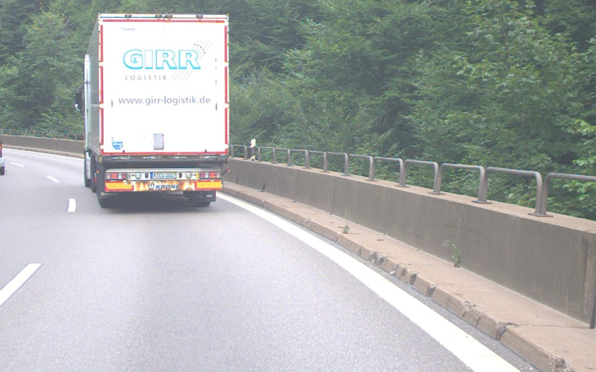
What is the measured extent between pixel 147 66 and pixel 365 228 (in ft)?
23.9

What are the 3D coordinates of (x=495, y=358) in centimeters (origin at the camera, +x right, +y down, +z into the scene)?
(137, 119, 982)

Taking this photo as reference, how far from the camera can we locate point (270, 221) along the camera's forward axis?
24.8 metres

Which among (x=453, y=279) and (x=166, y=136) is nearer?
(x=453, y=279)

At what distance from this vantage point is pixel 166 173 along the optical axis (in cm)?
2706

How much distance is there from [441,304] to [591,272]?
2.16 meters

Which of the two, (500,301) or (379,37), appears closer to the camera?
(500,301)

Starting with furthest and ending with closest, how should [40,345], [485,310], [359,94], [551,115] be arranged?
[359,94]
[551,115]
[485,310]
[40,345]

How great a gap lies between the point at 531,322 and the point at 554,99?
1963 centimetres

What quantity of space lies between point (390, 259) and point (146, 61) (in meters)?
11.4

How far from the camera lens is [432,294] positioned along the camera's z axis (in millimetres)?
13618

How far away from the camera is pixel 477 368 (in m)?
9.36

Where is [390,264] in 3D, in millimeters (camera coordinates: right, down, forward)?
(1069, 900, 16374)

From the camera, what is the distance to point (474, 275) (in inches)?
577

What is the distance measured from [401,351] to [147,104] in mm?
17327

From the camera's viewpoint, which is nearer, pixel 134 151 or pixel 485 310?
pixel 485 310

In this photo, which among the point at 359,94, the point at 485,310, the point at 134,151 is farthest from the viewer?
the point at 359,94

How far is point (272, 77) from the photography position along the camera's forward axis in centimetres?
7268

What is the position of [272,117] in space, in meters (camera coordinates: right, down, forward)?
(-1.26, -3.32, 68.63)

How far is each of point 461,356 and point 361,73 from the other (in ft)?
175

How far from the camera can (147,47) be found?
26773mm

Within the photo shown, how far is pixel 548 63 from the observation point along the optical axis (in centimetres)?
3579

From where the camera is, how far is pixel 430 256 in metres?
16.7
